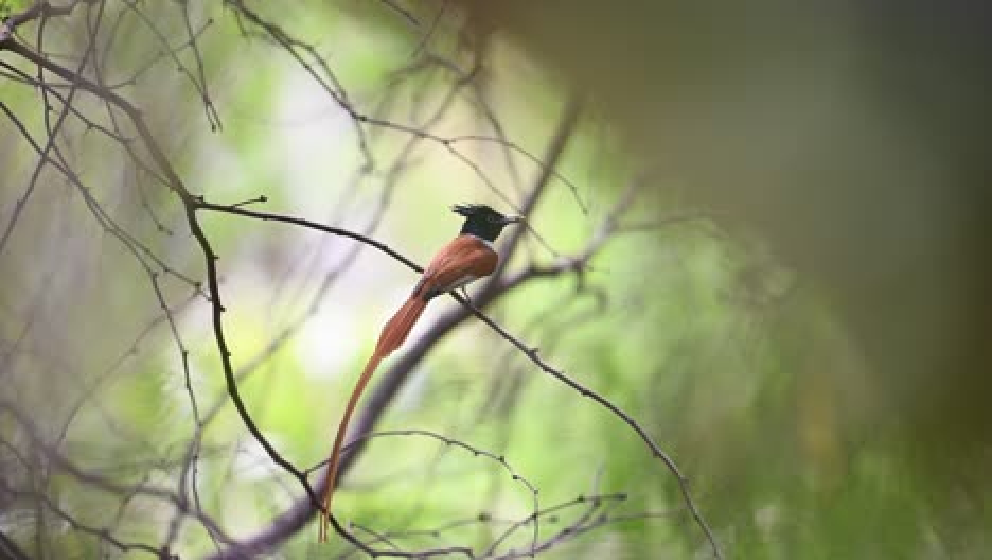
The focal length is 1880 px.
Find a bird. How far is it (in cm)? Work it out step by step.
Location: (431, 285)
Opposite edges: (321, 539), (490, 208)
Span in the image = √((490 - 321)² + (539 - 208)²) = 372 px
Real span ≈ 35.0 cm
Depth = focal length · real span / span in the image = 1880 · 35.0 / 372 = 176.9 cm
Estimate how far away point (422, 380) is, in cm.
176.6
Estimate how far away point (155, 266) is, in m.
1.75
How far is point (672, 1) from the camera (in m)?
1.89
